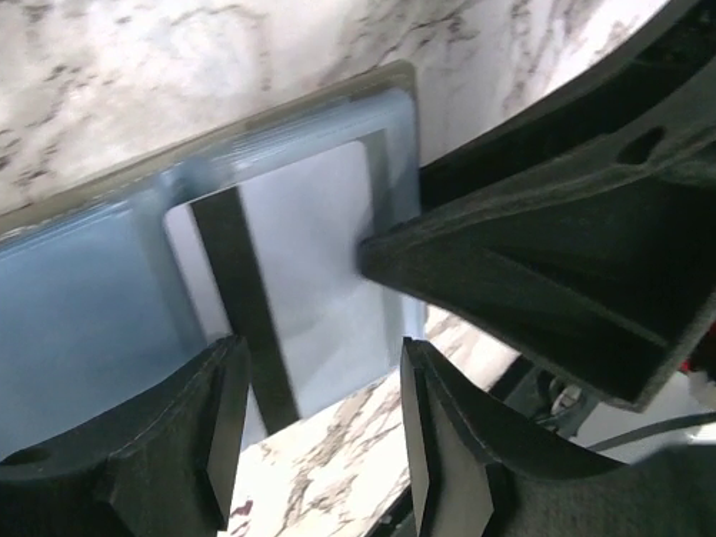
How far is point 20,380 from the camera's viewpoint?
0.118m

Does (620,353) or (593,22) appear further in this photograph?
(593,22)

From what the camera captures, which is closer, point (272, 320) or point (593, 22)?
point (272, 320)

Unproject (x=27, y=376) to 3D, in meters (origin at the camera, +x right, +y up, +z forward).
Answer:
(-0.071, -0.023, 0.118)

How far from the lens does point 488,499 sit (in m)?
0.061

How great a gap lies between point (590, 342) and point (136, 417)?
10.9cm

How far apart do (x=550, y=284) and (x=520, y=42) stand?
0.108 m

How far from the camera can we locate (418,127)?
7.25 inches

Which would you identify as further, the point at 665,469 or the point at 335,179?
the point at 335,179

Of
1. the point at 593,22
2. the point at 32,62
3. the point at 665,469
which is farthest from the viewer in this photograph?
the point at 593,22

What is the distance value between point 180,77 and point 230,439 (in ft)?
0.269

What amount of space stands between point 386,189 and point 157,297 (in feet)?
0.218

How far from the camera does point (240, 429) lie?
0.134m

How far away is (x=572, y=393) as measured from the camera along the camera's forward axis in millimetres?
365

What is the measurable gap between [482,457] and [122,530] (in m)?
0.045

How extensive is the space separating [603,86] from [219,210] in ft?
0.323

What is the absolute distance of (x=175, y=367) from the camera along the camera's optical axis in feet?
0.467

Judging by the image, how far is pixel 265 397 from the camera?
0.551 ft

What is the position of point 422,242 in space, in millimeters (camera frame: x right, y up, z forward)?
(16, 7, 145)

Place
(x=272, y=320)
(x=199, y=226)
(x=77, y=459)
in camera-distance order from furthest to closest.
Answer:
(x=272, y=320)
(x=199, y=226)
(x=77, y=459)

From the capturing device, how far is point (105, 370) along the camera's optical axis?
13.0 cm

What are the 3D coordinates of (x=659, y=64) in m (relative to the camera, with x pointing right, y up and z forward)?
(0.070, 0.048, 0.132)

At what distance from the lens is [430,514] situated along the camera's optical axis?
0.335 ft
